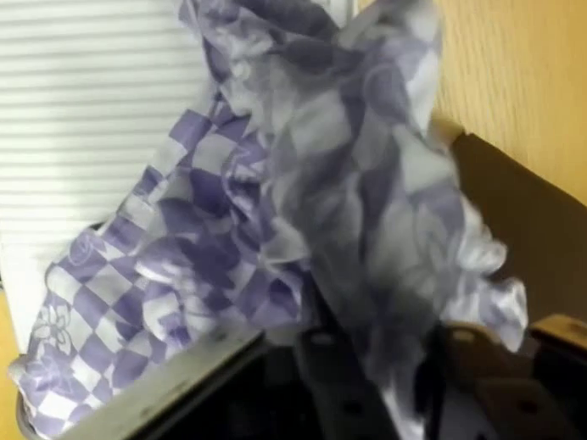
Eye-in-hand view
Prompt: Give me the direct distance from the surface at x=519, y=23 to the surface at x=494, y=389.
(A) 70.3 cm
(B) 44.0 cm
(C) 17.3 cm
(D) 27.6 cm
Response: B

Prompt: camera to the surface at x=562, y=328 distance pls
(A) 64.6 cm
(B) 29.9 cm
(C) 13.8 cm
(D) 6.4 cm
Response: C

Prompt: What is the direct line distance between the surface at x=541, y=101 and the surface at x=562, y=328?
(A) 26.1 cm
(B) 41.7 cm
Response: B

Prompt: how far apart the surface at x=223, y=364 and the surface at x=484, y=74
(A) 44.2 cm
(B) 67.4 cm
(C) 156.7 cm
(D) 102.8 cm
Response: A

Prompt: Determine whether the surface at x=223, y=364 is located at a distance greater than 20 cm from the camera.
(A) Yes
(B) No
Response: B

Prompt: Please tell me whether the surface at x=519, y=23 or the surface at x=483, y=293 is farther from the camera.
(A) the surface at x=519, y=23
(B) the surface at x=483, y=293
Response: A

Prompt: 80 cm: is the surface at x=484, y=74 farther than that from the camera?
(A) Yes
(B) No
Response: B

